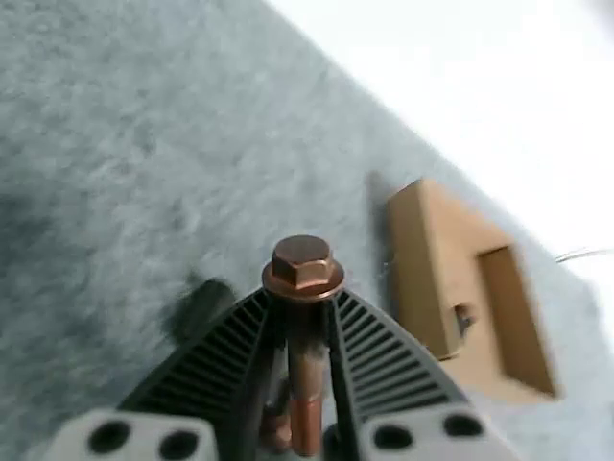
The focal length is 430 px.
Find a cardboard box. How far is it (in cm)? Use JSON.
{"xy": [457, 268], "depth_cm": 40.7}
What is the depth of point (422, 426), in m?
0.073
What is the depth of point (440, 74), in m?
0.444
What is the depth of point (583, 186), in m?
0.557
